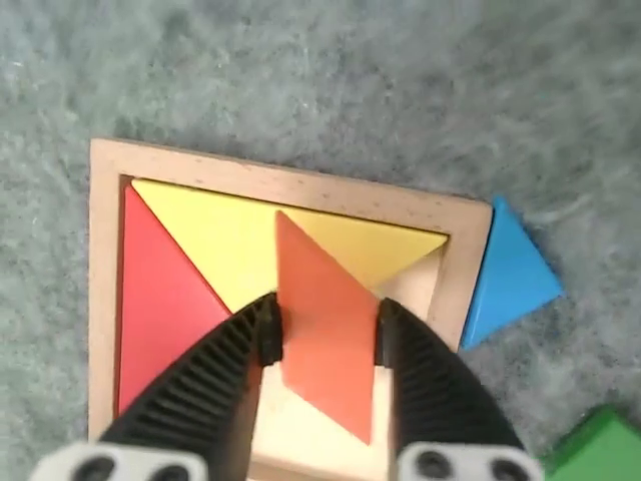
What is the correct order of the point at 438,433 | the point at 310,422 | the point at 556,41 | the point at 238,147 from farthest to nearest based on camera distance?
the point at 310,422, the point at 238,147, the point at 556,41, the point at 438,433

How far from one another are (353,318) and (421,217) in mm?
35

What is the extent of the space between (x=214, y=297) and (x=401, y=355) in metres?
0.07

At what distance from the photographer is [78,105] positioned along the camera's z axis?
144 mm

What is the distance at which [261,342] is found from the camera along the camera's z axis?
112 mm

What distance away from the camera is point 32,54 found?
0.465 feet

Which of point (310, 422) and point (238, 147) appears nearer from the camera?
point (238, 147)

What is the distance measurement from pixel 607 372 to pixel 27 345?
204mm

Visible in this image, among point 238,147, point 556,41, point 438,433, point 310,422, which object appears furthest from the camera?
point 310,422

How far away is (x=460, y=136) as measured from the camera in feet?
0.42

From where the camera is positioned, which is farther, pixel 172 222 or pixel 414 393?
pixel 172 222

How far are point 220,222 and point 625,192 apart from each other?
0.12 metres

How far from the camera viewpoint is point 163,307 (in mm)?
148

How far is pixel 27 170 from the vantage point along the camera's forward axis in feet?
0.50

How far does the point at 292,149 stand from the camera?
0.14 metres

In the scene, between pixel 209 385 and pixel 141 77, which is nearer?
pixel 209 385

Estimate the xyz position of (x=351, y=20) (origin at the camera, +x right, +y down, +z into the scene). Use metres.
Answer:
(0.006, -0.061, 0.126)

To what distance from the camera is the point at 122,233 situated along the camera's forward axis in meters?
0.15

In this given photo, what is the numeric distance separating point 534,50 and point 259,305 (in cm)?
10.0

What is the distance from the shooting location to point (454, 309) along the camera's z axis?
0.14 metres

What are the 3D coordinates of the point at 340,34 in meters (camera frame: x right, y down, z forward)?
(0.003, -0.058, 0.127)

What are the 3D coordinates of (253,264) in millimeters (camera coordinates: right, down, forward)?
(-24, 7, 140)

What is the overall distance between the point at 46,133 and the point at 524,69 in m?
0.15
